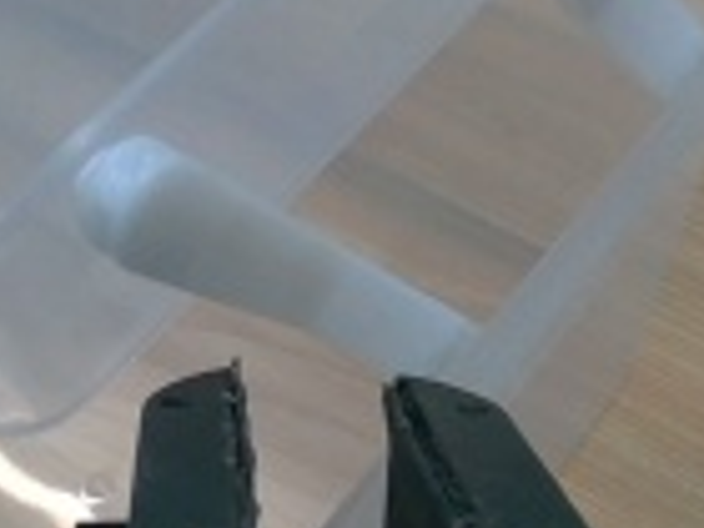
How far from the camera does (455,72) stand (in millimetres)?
304

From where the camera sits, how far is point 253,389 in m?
0.240

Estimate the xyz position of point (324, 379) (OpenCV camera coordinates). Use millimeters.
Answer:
(-6, 26, 241)

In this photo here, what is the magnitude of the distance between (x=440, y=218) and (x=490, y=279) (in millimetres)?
22

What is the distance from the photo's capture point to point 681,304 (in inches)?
9.97

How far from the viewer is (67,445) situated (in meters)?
0.231

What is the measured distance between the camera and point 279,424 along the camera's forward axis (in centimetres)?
23.4

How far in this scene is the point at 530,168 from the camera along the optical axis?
0.920ft

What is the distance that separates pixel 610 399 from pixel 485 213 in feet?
0.190

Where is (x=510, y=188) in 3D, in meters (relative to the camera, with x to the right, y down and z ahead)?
(0.038, -0.018, 0.277)

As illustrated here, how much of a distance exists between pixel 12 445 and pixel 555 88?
0.544 ft

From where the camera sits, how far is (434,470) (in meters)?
0.089

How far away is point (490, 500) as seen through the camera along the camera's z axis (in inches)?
3.23

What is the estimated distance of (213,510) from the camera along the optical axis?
0.264 feet

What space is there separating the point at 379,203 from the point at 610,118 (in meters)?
0.064

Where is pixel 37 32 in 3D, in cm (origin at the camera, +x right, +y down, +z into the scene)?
(-9.0, -6.6, 31.4)
